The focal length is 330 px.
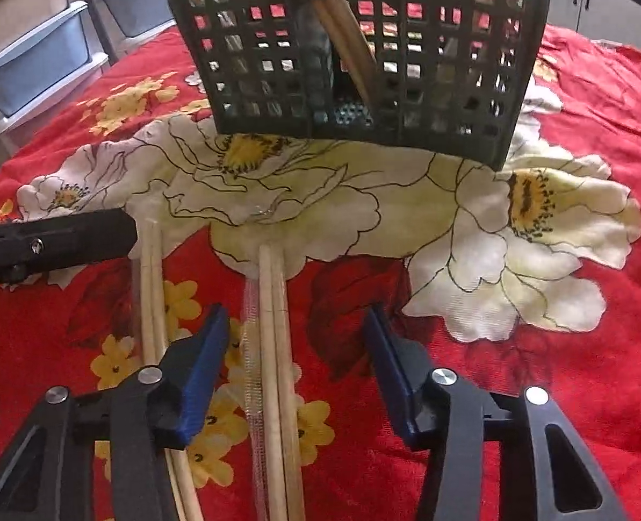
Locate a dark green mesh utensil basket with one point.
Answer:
(365, 61)

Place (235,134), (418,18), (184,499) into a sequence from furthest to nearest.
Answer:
(235,134) → (418,18) → (184,499)

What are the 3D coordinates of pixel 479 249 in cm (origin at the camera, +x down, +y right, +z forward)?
(-0.4, 7.0, 13.4)

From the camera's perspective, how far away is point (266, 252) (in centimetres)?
14.3

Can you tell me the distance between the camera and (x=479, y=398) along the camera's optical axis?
0.07m

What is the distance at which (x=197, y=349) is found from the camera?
0.09 m

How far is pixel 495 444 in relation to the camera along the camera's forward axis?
92 mm

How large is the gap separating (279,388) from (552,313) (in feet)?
0.38

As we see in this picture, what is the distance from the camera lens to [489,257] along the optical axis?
0.432 ft

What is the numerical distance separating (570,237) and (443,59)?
0.11 metres

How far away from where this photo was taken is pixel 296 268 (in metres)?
0.14

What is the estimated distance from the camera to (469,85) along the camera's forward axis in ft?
0.42

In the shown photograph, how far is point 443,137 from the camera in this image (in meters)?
0.15

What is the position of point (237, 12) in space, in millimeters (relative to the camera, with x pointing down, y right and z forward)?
(-117, -38, 121)

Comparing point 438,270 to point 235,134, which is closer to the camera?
point 438,270

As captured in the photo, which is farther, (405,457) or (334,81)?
(334,81)

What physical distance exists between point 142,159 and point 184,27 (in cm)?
9.3

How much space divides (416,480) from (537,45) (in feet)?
0.57
